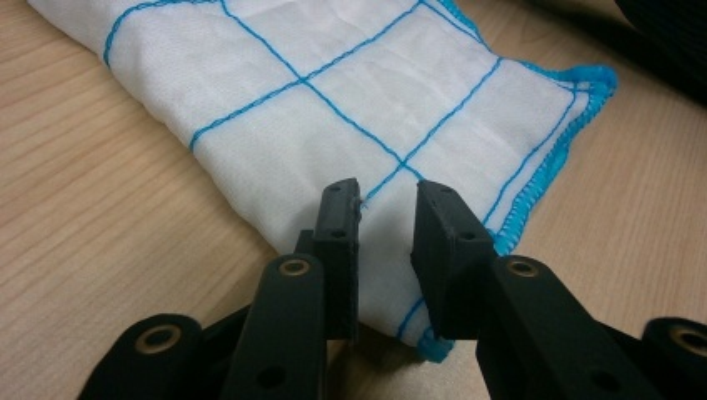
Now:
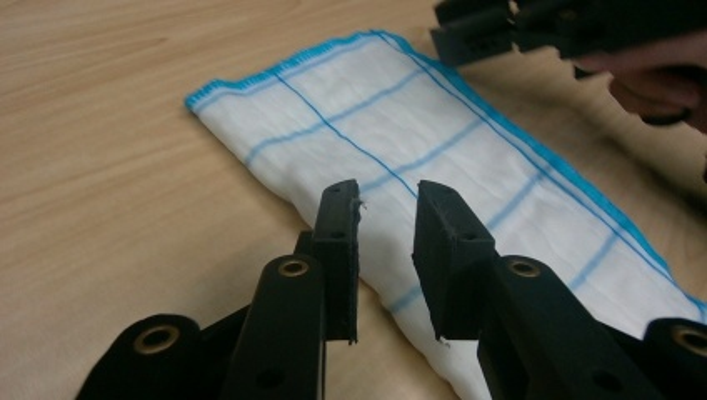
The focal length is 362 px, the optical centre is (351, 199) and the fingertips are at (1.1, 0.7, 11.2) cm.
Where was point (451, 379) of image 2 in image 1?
[167, 120]
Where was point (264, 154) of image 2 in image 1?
out of view
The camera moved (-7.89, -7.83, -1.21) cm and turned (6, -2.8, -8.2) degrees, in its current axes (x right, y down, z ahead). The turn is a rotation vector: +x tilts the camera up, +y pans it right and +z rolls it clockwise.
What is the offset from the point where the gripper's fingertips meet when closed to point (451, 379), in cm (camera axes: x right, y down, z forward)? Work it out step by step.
In image 1: (167, 120)
Lens distortion: small
Without the rotation = (167, 120) rotated by (-6, 2.8, 8.2) degrees = (202, 137)
Shift in x = 202 − 451 = -249 px
Pixels from centre = 202 − 351 = -149 px
Depth = (focal length × move right − pixels from centre × move ahead) ÷ shift = (362 × (-7.89) − (-149) × (-1.21)) ÷ (-249) = (-2856.18 − 180.29) ÷ (-249) = -3036.47 ÷ (-249) = 12.2 cm
Right of the camera = (x − centre x) × depth ÷ focal length = (451 − 351) × 12.2 ÷ 362 = 3.4 cm
Down from the camera = (y − centre y) × depth ÷ focal length = (379 − 199) × 12.2 ÷ 362 = 6.1 cm
Offset = (right, down, depth) − fingertips = (3.4, 6.1, 12.2) − (1.1, 0.7, 11.2) = (2.3, 5.4, 1.0) cm
Between the fingers? no
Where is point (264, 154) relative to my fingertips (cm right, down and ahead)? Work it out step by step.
In image 1: out of view, so can't triangulate
Depth ≈ 16.4 cm
Right of the camera = (x − centre x) × depth ÷ focal length = (264 − 351) × 16.4 ÷ 362 = -3.9 cm
Down from the camera = (y − centre y) × depth ÷ focal length = (154 − 199) × 16.4 ÷ 362 = -2.0 cm
Offset = (right, down, depth) − fingertips = (-3.9, -2.0, 16.4) − (1.1, 0.7, 11.2) = (-5.0, -2.7, 5.2) cm
Between the fingers? no
